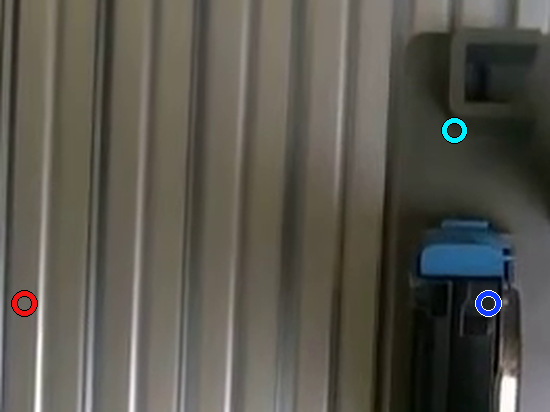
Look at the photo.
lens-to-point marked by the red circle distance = 36 cm
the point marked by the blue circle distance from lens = 16 cm
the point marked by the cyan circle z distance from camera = 31 cm
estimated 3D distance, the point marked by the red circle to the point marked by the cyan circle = 19 cm
